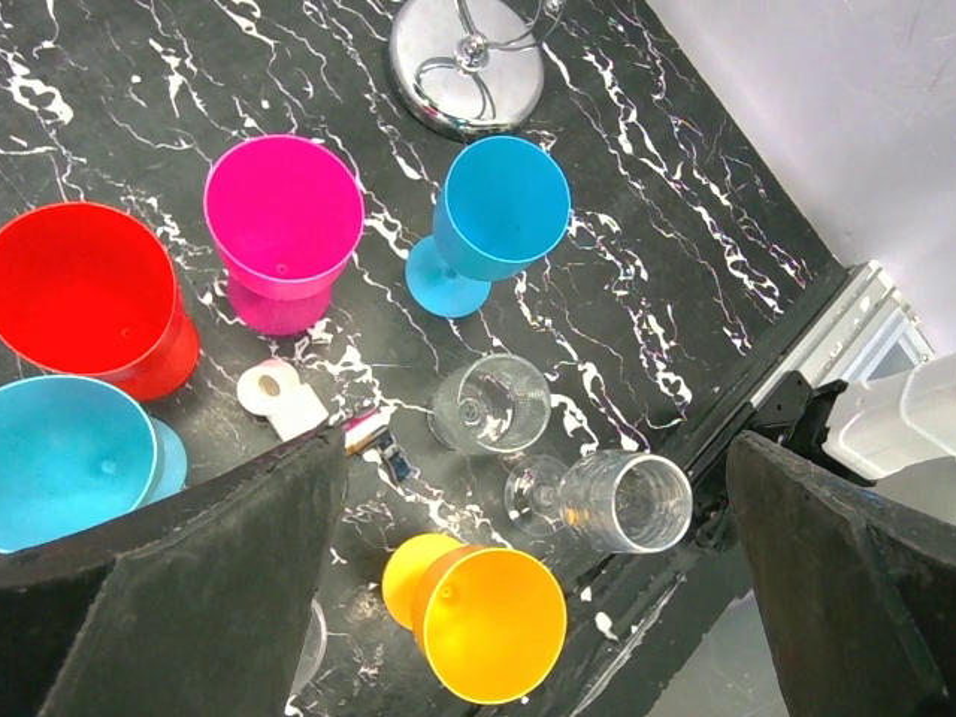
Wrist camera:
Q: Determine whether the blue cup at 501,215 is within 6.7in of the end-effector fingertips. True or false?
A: False
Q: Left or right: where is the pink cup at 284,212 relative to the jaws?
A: Left
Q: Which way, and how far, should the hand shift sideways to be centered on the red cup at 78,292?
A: 10.2in to the left
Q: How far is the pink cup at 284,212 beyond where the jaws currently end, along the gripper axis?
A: 10.1in
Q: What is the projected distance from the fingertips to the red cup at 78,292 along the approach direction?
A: 7.0in
